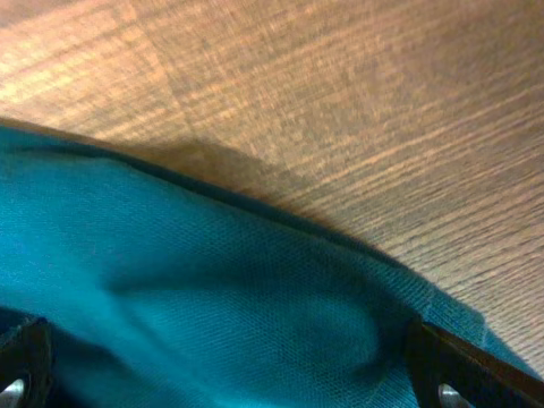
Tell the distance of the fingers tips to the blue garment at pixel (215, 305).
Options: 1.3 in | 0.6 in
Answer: 0.6 in
